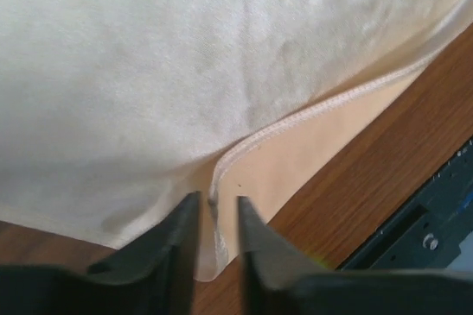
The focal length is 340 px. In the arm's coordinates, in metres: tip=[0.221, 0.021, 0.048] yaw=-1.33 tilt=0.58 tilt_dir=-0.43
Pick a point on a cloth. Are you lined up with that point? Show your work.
Cloth: at (128, 66)
Where the gripper would land: (192, 165)
Offset right in the picture: about -0.028 m
Offset up in the picture: about 0.054 m
Picture right, in the arm's axes = (cos(yaw), sin(yaw)) = (cos(-1.33), sin(-1.33)) = (0.238, -0.971)
Picture up, in the arm's axes = (-sin(yaw), cos(yaw)) = (0.971, 0.238)
Move = offset right * picture right + offset up * picture up = -0.028 * (0.238, -0.971) + 0.054 * (0.971, 0.238) = (0.046, 0.040) m
New position = tip + move = (0.221, 0.021) + (0.046, 0.040) = (0.267, 0.061) m
Length of the move = sqrt(0.046^2 + 0.040^2) = 0.061 m
Lined up (within 0.02 m)? 0.061 >= 0.02, so no
